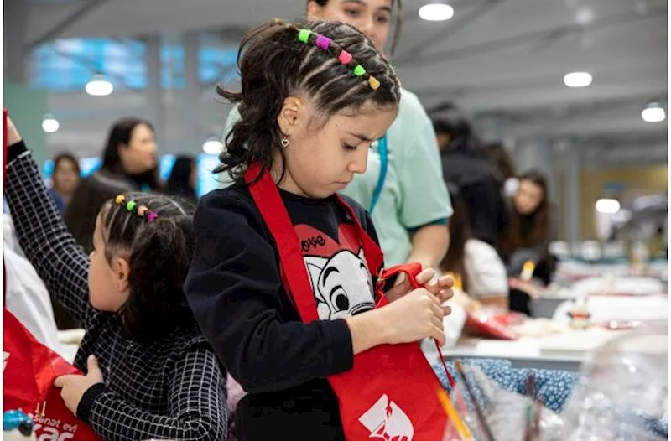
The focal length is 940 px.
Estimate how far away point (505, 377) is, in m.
1.64
